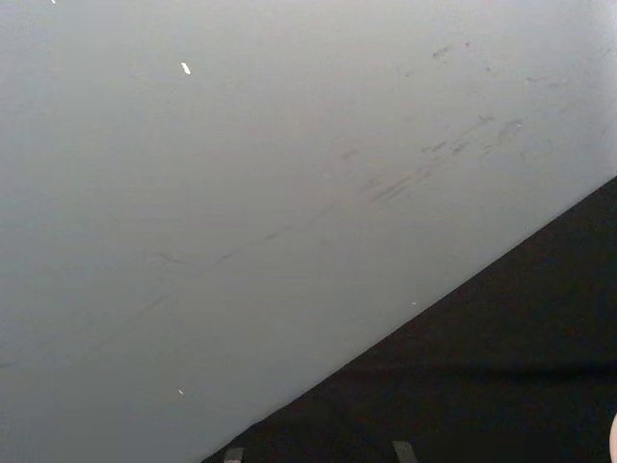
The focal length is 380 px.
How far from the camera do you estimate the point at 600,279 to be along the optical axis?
41.4cm

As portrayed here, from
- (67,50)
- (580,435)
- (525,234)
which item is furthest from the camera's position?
(525,234)

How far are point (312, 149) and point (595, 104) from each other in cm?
43.7

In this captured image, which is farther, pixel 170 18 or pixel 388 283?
pixel 388 283

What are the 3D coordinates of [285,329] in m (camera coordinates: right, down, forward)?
(-0.027, 0.116, 0.424)

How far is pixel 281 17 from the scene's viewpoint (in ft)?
1.203

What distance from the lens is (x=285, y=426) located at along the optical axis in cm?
40.0

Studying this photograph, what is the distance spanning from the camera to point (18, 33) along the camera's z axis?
11.79 inches

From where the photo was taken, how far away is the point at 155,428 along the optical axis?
0.395 meters

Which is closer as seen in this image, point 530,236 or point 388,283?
point 388,283

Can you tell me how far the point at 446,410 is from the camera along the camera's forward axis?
0.340 metres

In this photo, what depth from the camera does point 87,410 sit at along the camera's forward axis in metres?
0.368

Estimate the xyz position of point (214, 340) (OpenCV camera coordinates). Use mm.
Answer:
(-100, 120, 398)

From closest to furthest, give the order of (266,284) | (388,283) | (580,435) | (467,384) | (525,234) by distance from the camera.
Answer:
(580,435)
(467,384)
(266,284)
(388,283)
(525,234)

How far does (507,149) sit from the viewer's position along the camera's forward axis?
495 mm

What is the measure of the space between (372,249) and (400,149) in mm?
119

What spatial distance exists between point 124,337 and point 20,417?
11.4 centimetres

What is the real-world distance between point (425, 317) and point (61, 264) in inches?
15.79

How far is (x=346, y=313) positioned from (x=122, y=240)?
25.3 cm

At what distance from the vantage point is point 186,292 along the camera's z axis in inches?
14.93

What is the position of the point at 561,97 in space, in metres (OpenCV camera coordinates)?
(0.343, -0.174, 0.514)

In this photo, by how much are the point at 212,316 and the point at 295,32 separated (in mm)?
299

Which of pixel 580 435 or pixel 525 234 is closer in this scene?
pixel 580 435
